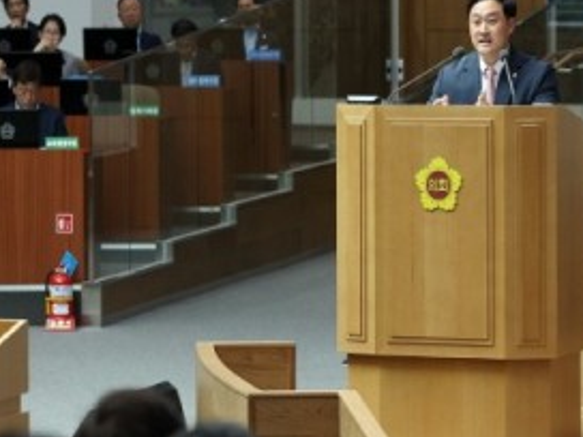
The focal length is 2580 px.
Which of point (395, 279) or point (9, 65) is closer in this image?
point (395, 279)

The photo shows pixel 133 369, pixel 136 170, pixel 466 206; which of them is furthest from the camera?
pixel 136 170

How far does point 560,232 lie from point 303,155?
778 centimetres

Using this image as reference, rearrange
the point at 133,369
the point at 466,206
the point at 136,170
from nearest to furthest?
the point at 466,206
the point at 133,369
the point at 136,170

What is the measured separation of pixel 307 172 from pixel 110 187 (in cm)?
241

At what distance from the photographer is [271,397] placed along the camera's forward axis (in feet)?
25.5

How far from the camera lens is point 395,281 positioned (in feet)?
27.0

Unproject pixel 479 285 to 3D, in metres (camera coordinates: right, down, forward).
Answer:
(0.59, 0.21, 8.17)

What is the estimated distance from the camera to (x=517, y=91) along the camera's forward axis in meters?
8.40

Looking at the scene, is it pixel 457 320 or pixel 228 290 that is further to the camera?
pixel 228 290

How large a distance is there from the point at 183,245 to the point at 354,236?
625 cm

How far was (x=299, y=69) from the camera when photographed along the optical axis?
1601 cm

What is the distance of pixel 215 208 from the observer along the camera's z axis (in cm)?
1495

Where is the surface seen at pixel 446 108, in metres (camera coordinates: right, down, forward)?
(0.49, -0.35, 8.14)

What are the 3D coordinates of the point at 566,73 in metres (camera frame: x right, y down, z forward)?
(1.61, -0.85, 15.11)

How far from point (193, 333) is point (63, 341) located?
68 cm

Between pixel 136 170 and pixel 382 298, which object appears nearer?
pixel 382 298

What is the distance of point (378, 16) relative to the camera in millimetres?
17979

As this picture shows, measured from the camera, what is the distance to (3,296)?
13.6m

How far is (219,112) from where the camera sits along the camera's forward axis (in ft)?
49.1

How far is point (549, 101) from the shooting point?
8.42 metres

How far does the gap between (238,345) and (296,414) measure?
103 centimetres

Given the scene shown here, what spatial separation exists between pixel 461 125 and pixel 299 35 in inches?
318
